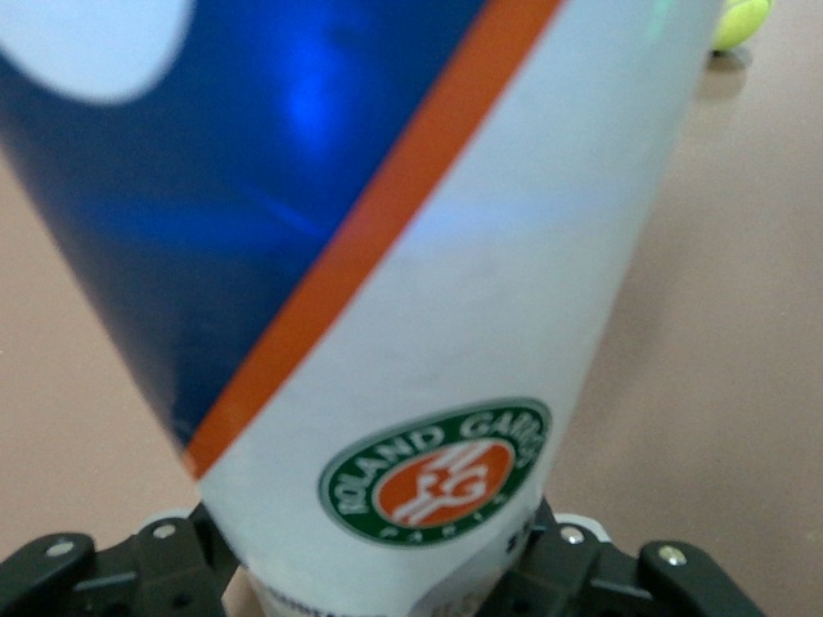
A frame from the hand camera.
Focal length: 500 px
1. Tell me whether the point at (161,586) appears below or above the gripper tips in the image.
Below.
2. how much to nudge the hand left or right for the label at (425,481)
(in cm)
Right by 1.2cm.
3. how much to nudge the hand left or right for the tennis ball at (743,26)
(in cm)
Right by 26.4cm.
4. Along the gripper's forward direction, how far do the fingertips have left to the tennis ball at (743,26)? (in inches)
Roughly 9.6in.
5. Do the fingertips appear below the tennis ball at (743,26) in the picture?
Yes.
